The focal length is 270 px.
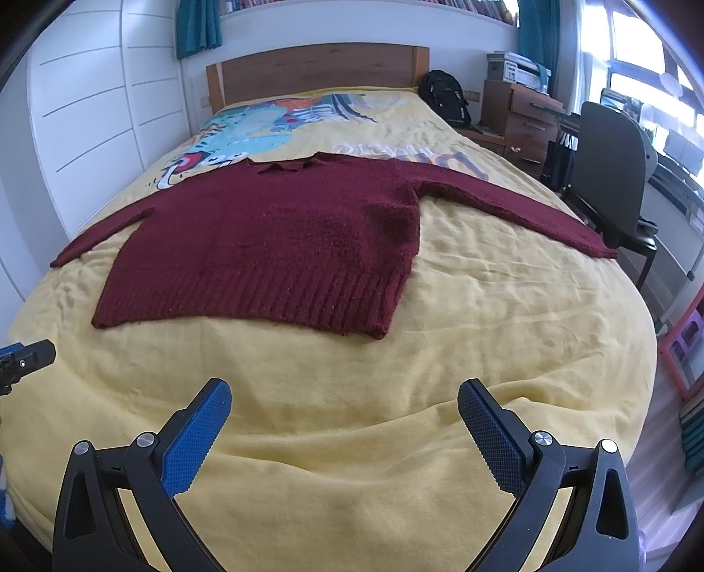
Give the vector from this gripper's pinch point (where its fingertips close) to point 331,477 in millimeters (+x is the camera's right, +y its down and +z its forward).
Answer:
(-12, 91, 34)

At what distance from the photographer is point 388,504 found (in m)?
0.113

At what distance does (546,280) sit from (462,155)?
1.646 ft

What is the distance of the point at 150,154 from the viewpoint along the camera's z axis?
1.199m

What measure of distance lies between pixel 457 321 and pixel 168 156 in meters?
1.340

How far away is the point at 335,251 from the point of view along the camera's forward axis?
0.313 meters

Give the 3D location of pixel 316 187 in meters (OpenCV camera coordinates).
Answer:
(-0.052, -0.191, 0.431)

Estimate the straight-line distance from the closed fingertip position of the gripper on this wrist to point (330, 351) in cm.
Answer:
10.8

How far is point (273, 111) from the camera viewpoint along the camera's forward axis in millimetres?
1183

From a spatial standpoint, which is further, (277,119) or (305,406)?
(277,119)

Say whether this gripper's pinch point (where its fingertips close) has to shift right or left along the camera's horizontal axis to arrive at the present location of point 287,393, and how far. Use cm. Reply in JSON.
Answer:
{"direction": "left", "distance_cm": 5.1}

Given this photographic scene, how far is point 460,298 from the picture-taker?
269 mm

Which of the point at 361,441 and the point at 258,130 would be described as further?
the point at 258,130

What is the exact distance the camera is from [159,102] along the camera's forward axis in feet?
3.719

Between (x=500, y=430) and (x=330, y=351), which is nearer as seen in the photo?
(x=500, y=430)

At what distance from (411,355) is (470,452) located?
0.106 metres

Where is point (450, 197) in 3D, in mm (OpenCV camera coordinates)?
(170, -167, 395)

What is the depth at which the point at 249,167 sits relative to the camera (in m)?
0.522

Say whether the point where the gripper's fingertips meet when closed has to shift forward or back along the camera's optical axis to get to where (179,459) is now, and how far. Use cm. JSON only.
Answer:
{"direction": "back", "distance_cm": 6.8}

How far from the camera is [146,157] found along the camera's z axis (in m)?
1.164

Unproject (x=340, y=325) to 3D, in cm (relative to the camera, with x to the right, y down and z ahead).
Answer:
(-0.5, 2.3, 24.5)

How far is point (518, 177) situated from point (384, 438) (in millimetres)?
699

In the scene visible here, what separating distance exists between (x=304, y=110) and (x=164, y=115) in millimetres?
1077

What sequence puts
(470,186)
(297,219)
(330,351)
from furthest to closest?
(470,186) > (297,219) > (330,351)

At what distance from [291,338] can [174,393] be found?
132mm

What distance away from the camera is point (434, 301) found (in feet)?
0.875

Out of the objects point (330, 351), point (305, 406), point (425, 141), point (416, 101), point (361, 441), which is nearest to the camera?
point (361, 441)
